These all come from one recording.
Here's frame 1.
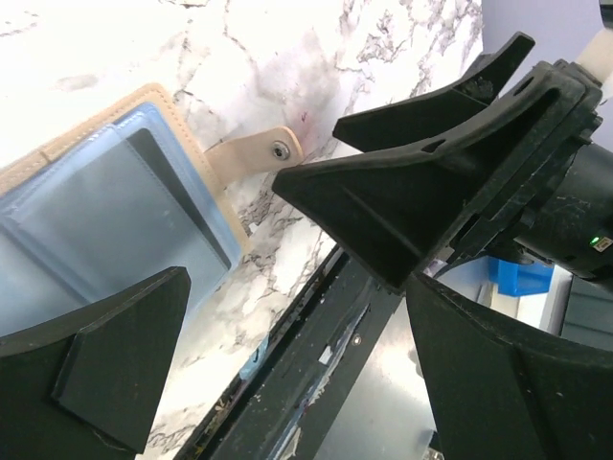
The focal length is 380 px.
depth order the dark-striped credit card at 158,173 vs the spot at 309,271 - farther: The spot at 309,271.
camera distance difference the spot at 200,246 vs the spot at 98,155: 4.5 cm.
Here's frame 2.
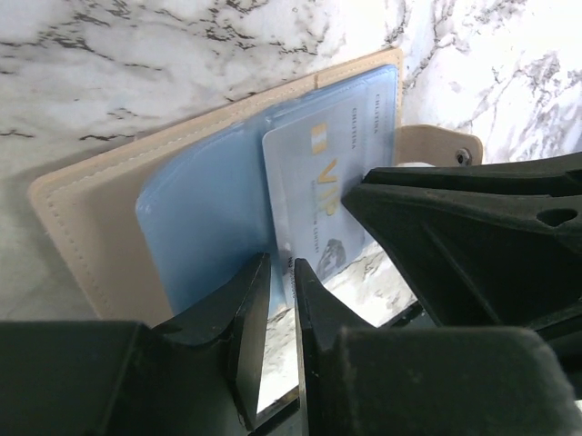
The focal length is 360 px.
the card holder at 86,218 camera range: 9.8 cm.
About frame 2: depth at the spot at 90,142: 9.3 cm.
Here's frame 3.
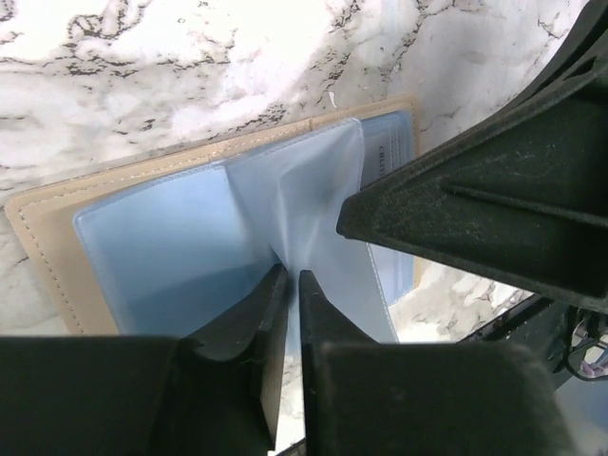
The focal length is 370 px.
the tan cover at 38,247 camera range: 11.2 cm.
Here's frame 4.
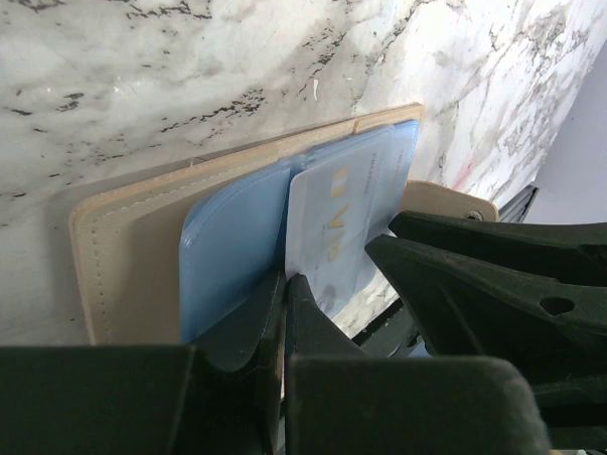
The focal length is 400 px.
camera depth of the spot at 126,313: 9.9 cm.
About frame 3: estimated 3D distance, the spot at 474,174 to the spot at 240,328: 8.3 cm.
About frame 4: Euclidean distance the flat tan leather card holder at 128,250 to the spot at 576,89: 64.1 cm.
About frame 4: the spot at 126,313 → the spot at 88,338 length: 1.1 cm.
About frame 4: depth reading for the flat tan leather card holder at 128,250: 9.2 cm.
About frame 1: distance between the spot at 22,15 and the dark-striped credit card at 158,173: 6.8 cm.
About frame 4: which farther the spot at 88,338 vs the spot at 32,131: The spot at 88,338.
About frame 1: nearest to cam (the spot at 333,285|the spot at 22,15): The spot at 22,15.
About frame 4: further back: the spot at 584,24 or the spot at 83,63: The spot at 584,24.
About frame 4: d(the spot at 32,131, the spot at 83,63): 1.5 cm.
